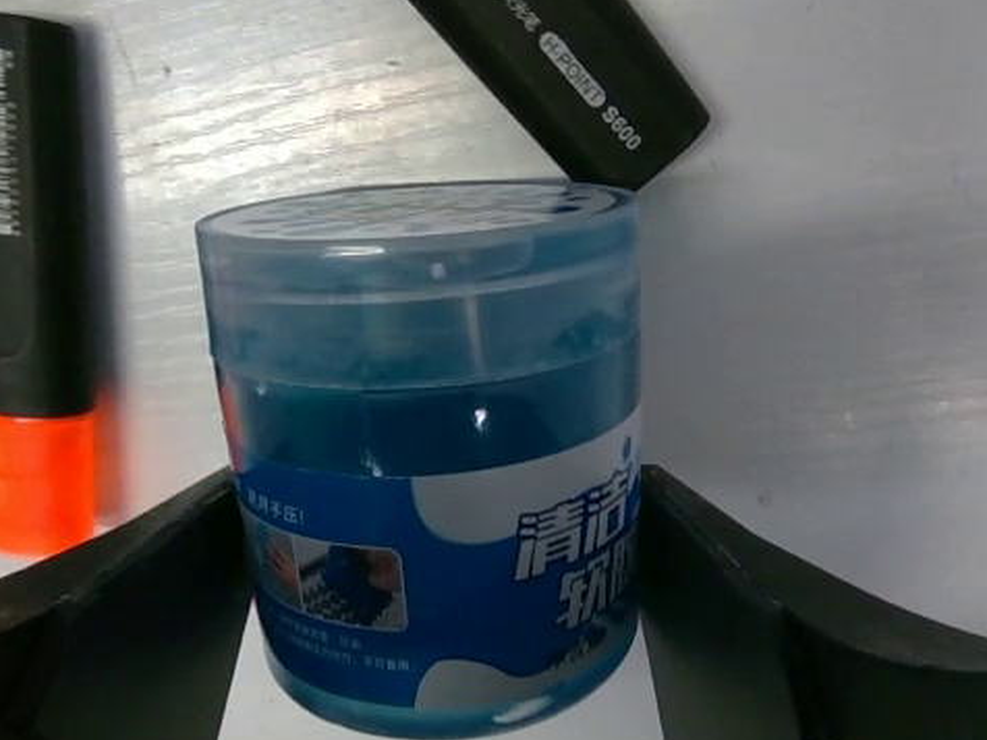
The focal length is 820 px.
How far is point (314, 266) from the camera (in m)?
0.093
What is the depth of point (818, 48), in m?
0.135
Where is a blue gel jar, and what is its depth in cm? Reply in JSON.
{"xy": [428, 367], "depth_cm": 9.5}
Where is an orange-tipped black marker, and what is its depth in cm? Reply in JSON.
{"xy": [15, 287], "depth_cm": 15.0}
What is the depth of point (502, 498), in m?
0.102
